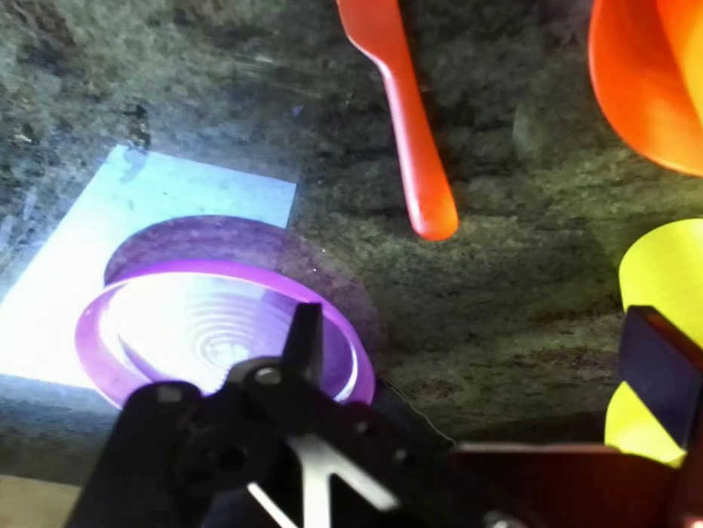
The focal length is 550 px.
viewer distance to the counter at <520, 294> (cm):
30.6
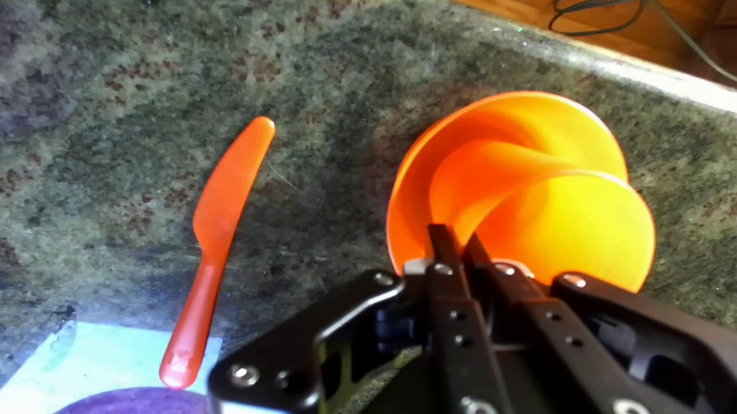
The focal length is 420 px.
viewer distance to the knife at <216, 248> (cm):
23.1
